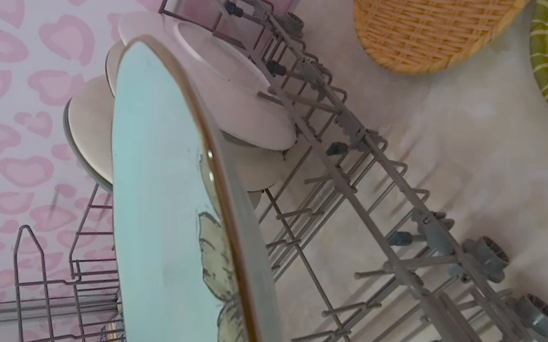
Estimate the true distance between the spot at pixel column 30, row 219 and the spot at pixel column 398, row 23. about 65.3 centimeters
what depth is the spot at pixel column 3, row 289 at about 76.8 centimeters
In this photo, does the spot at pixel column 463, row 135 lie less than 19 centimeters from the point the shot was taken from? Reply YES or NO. NO
